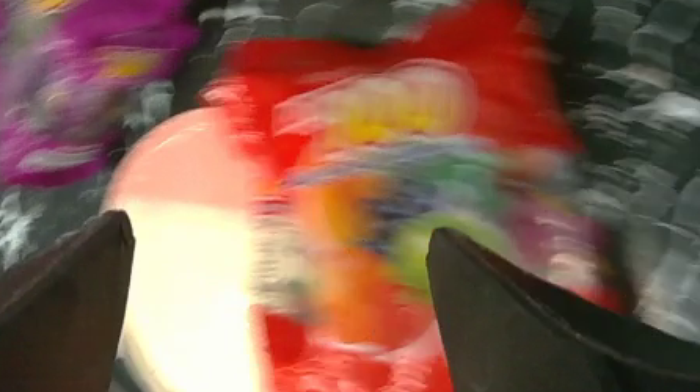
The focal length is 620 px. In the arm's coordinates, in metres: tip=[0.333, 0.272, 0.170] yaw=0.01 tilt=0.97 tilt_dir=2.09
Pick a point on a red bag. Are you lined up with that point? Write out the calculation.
Red bag: at (385, 145)
Where the gripper would land if lowered straight down: (413, 201)
Error right in the picture ≈ -0.013 m
Error up in the picture ≈ 0.019 m
Picture right, in the arm's axes = (cos(yaw), sin(yaw)) = (cos(0.01), sin(0.01)) = (1.000, 0.010)
Picture up, in the arm's axes = (-sin(yaw), cos(yaw)) = (-0.010, 1.000)
Move = error right * picture right + error up * picture up = -0.013 * (1.000, 0.010) + 0.019 * (-0.010, 1.000) = (-0.013, 0.019) m
Target = tip + move = (0.333, 0.272) + (-0.013, 0.019) = (0.320, 0.291) m
Length of the move = sqrt((-0.013)^2 + 0.019^2) = 0.023 m
Lined up (within 0.02 m)? 0.023 >= 0.02, so no
